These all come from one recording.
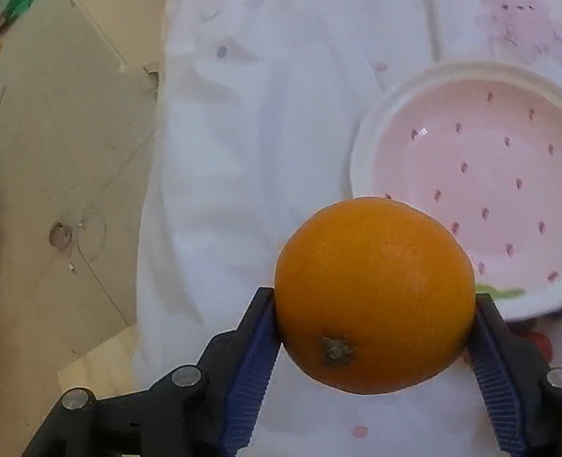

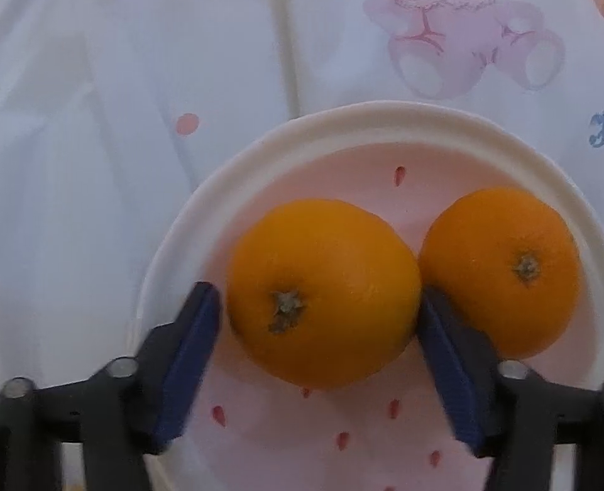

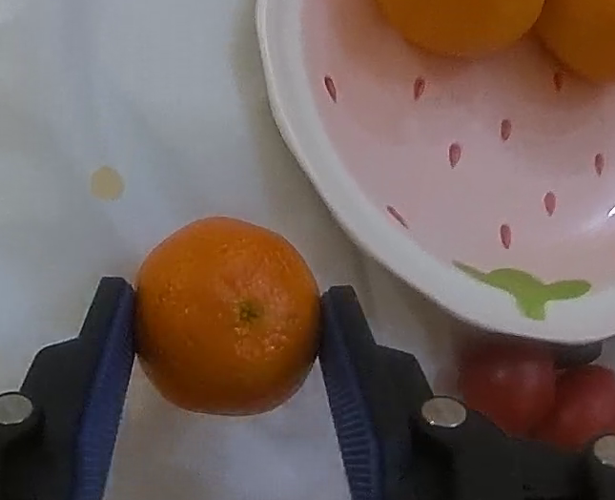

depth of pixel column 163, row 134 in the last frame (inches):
6.6
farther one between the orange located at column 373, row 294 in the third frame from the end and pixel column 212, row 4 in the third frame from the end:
pixel column 212, row 4 in the third frame from the end
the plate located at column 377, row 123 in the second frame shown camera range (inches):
5.6
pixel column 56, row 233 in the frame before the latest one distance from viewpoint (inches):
5.5
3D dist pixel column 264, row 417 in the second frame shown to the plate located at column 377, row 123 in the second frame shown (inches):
4.9
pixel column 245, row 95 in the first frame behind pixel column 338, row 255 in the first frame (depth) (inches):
7.8
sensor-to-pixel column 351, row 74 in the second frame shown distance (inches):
6.3
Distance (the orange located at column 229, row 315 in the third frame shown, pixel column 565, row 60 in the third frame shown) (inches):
6.5
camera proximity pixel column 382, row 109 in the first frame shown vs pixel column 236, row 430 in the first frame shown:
pixel column 236, row 430 in the first frame shown
